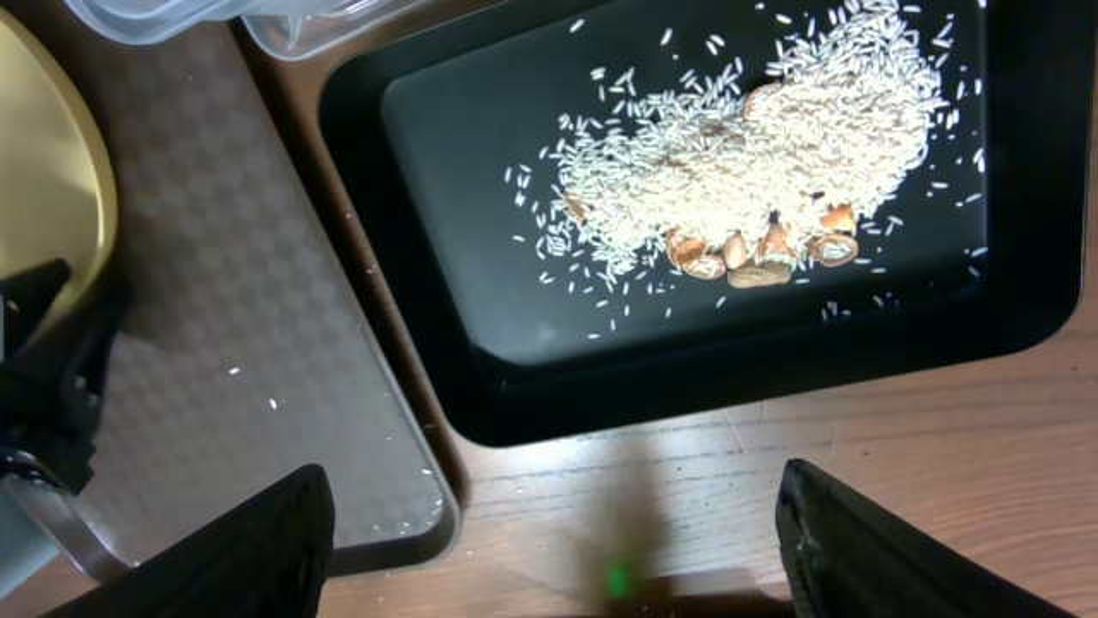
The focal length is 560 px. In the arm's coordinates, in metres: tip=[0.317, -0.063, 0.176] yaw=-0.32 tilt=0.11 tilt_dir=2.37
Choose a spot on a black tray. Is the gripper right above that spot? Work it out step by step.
Black tray: pixel (443, 103)
Going straight down, the gripper lands at: (584, 235)
Offset right in the picture ≈ -0.066 m
Offset up in the picture ≈ 0.059 m
Picture right, in the arm's axes = (cos(yaw), sin(yaw)) = (cos(-0.32), sin(-0.32)) = (0.949, -0.315)
Picture up, in the arm's axes = (-sin(yaw), cos(yaw)) = (0.315, 0.949)
Move = offset right × picture right + offset up × picture up = -0.066 × (0.949, -0.315) + 0.059 × (0.315, 0.949) = (-0.044, 0.077) m
New position = tip + move = (0.317, -0.063) + (-0.044, 0.077) = (0.273, 0.014) m
Length of the move = √((-0.044)² + 0.077²) = 0.089 m
Lined up (within 0.02 m)? 0.089 ≥ 0.02, so no
